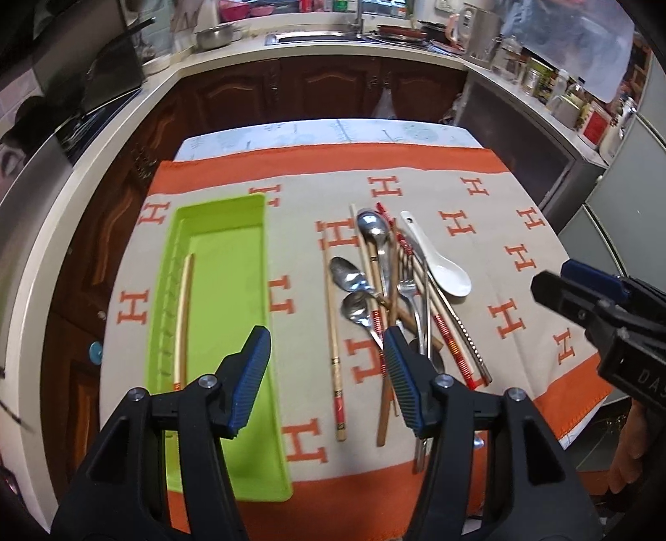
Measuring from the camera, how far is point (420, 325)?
9.58 inches

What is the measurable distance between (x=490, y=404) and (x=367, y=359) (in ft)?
0.563

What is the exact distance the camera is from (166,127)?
562 mm

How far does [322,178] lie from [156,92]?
558mm

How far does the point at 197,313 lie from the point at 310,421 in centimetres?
15.7

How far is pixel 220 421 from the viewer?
62 millimetres

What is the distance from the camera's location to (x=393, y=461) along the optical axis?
0.591 feet

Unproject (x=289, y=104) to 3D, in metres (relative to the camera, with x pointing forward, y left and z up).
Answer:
(0.790, 0.154, 0.599)

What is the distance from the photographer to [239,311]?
0.251 meters

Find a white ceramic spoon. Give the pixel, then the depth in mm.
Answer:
(449,276), 277 mm

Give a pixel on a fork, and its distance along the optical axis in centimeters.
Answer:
[407,291], 26.9 centimeters

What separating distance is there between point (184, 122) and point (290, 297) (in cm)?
83.8

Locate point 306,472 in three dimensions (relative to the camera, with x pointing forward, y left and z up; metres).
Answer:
(0.173, 0.022, -0.176)

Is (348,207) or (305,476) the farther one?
(348,207)

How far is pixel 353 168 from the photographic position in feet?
1.244

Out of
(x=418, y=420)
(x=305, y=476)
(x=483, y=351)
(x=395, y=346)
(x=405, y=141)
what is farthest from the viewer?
(x=405, y=141)

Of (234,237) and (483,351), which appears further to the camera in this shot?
(234,237)

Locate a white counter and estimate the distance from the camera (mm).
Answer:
(334, 51), 634 mm

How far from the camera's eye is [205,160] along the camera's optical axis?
1.243ft

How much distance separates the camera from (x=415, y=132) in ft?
1.558

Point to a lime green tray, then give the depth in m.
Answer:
[225,231], 0.303 m
